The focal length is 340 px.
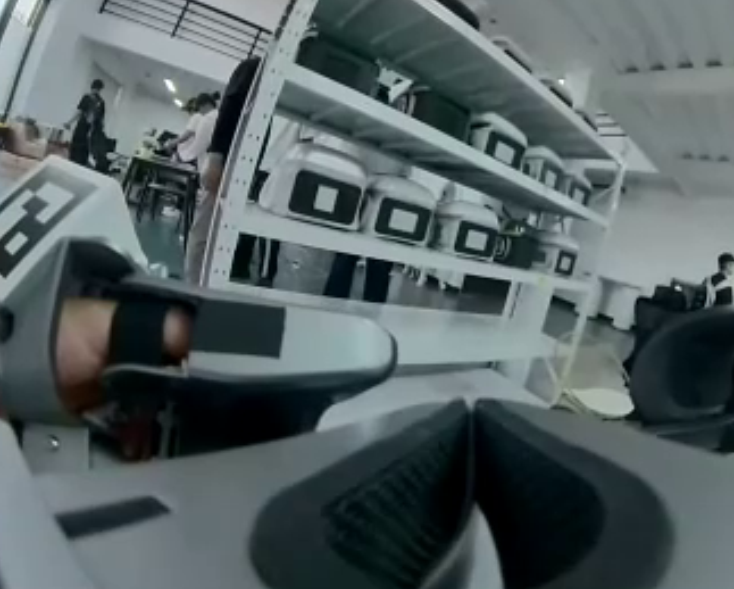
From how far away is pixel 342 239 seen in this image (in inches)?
46.04

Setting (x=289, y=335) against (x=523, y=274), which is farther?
(x=523, y=274)

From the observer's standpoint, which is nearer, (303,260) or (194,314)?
(194,314)

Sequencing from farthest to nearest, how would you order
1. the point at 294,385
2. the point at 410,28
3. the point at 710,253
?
the point at 710,253 > the point at 410,28 > the point at 294,385

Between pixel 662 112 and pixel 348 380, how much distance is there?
392.3 centimetres

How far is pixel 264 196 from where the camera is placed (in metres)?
1.19

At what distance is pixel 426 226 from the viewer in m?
1.38

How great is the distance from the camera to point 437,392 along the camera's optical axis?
2.13 metres

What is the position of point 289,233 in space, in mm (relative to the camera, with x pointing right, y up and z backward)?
(-236, 179, -1060)

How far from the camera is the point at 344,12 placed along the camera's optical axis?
111.9 centimetres

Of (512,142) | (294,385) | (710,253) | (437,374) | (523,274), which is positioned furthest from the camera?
(710,253)

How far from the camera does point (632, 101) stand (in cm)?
228.4

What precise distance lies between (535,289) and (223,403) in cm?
254.2

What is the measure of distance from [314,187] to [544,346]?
157.6 centimetres

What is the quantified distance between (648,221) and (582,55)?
349.5 centimetres

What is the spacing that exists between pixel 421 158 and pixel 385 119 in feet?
1.95

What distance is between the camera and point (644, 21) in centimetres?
133.5

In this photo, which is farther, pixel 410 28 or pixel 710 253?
pixel 710 253

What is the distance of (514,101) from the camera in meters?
1.41

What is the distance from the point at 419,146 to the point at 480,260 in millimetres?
597

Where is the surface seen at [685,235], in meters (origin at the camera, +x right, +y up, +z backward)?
(4.490, 0.676, -3.495)

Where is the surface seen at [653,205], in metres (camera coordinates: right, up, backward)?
(4.301, 1.228, -3.897)

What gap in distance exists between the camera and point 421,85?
1.15 metres
